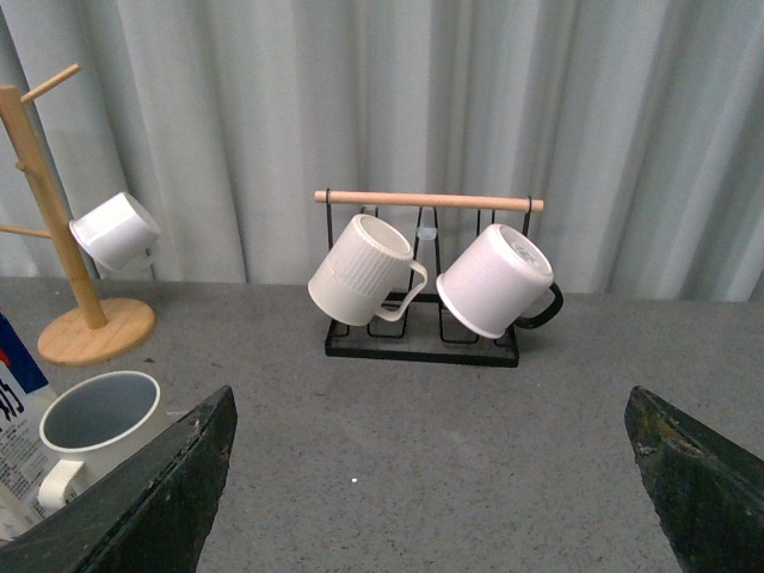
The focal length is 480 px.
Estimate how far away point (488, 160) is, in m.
0.626
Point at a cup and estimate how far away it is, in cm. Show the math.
Pixel: (370, 257)
Edge pixels: (340, 321), (400, 234)
Apparent size = √((400 - 340)² + (321 - 234)²) = 106 px
True size ≈ 11.5 cm
Distance from the camera = focal length × true size / apparent size = 480 × 11.5 / 106 = 52.1 cm
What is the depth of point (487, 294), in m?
0.472
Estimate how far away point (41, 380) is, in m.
0.357
